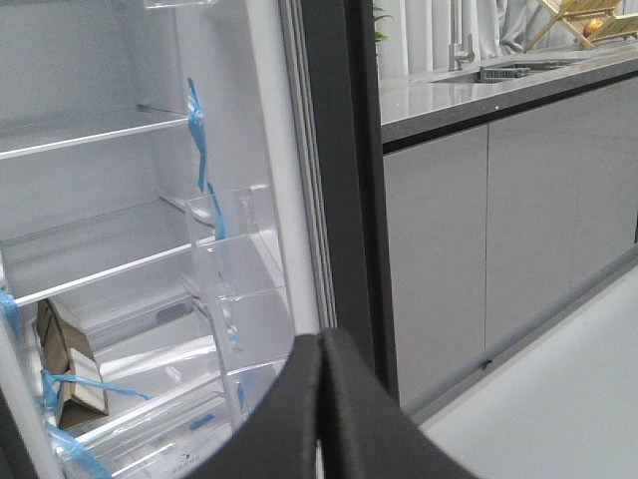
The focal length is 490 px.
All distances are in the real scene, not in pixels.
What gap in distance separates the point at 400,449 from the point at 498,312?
139.6cm

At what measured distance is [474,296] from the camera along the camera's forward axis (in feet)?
4.242

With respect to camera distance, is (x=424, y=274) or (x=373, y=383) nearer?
(x=373, y=383)

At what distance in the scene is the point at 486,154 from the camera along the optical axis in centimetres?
119.5

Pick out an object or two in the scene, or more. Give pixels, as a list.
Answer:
- grey countertop (469,90)
- wooden rack (583,18)

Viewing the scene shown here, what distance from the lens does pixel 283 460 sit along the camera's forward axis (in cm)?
6.6

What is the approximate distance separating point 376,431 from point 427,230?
3.579 ft

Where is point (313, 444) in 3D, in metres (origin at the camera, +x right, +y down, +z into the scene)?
(-0.001, 0.031, 0.072)

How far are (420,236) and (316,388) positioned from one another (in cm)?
106.5

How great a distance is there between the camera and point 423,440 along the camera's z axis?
7.1 cm

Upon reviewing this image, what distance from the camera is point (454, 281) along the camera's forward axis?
123.3cm

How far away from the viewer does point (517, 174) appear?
128.9cm

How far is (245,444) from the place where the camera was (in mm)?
71

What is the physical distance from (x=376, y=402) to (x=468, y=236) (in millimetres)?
1200

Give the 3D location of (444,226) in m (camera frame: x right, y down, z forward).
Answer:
(0.290, -0.007, 1.170)

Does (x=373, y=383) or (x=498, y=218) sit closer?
(x=373, y=383)

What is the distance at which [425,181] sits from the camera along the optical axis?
109.6 centimetres
